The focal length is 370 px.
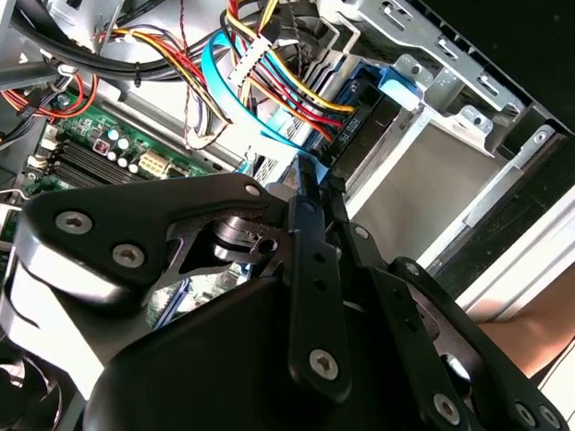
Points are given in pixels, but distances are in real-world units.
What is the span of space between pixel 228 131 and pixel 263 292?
243 mm

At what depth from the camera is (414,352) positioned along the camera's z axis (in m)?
0.077

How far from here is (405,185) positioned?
10.50 inches

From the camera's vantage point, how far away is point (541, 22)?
125 millimetres

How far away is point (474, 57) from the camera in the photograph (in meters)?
0.134

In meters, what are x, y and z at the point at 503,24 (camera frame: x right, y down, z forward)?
(0.075, -0.066, 0.124)

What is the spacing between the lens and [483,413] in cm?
8.4

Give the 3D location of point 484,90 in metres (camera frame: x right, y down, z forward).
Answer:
(0.076, -0.048, 0.139)

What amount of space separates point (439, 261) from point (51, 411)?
34.0cm

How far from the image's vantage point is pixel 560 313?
423mm

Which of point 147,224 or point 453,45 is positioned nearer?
point 147,224

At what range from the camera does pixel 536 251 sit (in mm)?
381

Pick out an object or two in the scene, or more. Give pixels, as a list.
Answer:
- light-blue flat data cable (238, 104)

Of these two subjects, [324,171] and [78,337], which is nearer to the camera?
[78,337]

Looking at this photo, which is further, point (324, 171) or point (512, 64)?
point (324, 171)

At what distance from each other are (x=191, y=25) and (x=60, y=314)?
262mm

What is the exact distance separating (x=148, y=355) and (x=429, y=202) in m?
0.204

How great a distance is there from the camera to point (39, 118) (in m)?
0.283
